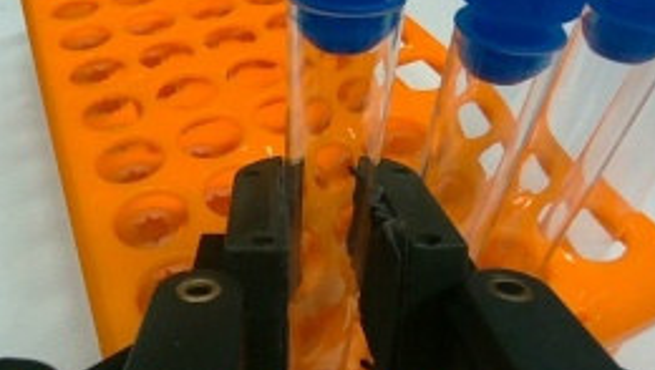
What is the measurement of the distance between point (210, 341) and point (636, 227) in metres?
0.111

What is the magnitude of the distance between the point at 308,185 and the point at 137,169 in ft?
0.286

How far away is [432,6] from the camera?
0.977 ft

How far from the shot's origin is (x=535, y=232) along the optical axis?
0.387ft

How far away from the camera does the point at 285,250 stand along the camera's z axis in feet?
0.240

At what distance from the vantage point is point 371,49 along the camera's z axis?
0.060 meters

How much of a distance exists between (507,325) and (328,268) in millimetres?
25

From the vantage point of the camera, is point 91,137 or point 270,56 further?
point 270,56

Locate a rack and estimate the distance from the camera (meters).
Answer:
(152, 112), 0.156 meters

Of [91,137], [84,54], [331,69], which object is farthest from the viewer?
[84,54]

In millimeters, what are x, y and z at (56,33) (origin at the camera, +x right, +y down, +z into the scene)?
(-95, -53, 183)

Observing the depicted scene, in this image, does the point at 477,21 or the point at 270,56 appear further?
the point at 270,56

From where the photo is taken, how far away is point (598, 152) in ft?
0.327

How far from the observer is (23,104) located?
23.0 cm

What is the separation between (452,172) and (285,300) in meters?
0.029

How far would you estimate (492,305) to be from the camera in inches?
2.77

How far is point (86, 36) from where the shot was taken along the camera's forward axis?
18.7 cm

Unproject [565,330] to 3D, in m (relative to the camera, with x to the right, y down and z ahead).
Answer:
(0.027, 0.017, 0.066)

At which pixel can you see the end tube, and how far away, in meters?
(341, 99), 0.063 meters
